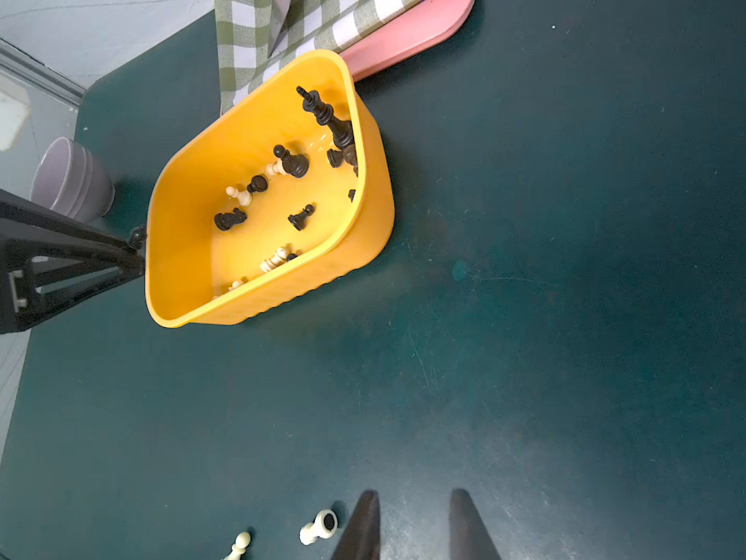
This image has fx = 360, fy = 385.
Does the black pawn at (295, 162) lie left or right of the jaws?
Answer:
left
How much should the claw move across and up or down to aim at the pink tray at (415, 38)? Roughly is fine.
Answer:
1 cm to the right and 15 cm up
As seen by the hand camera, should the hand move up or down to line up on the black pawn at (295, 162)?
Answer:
up
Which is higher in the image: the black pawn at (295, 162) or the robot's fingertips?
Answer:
the black pawn at (295, 162)
